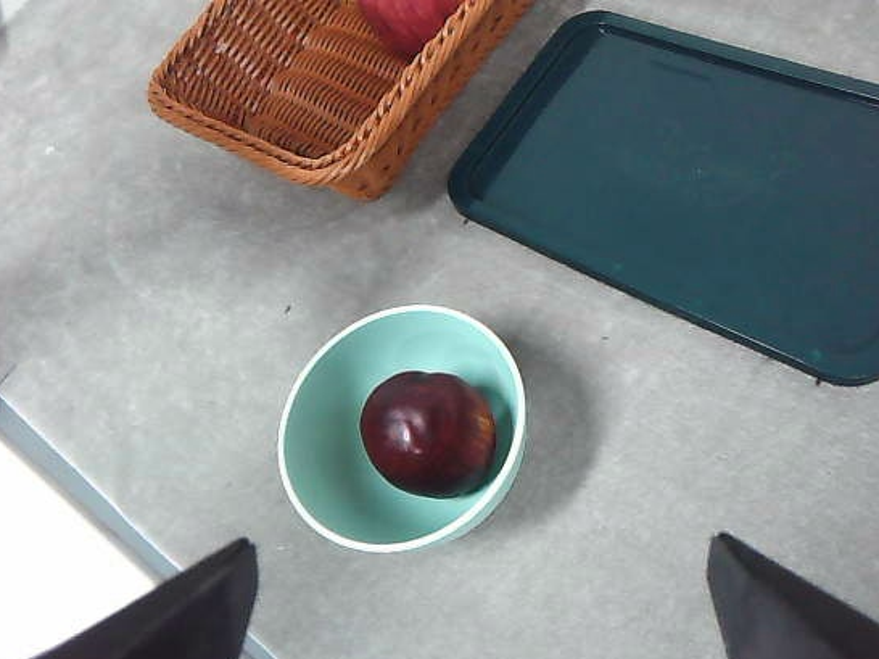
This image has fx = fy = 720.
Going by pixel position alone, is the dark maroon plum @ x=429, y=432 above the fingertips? yes
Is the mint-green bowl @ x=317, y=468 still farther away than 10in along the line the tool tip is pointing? no
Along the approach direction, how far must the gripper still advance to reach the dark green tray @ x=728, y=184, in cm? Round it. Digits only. 30
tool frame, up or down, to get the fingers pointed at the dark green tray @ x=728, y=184 up
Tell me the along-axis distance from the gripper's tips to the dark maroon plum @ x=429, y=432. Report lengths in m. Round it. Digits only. 0.19
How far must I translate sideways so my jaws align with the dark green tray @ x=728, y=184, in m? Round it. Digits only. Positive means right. +0.13
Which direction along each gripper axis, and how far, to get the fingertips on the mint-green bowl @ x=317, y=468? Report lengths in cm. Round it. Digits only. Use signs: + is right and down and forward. -8, +9, +21
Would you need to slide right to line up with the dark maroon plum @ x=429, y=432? no
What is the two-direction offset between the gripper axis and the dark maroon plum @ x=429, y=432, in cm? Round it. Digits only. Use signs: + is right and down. -2, +6
